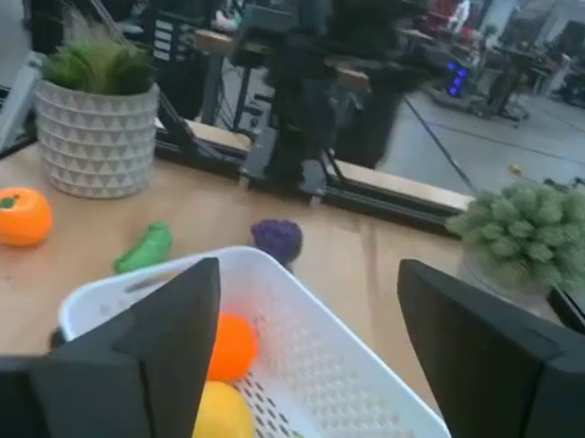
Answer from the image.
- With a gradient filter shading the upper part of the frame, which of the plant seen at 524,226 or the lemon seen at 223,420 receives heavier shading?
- The plant.
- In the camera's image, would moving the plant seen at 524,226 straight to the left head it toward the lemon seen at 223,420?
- Yes.
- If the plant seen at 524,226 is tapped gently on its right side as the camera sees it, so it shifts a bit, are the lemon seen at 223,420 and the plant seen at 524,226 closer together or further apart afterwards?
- Closer together.
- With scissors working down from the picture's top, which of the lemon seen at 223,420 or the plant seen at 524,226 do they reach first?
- The plant.
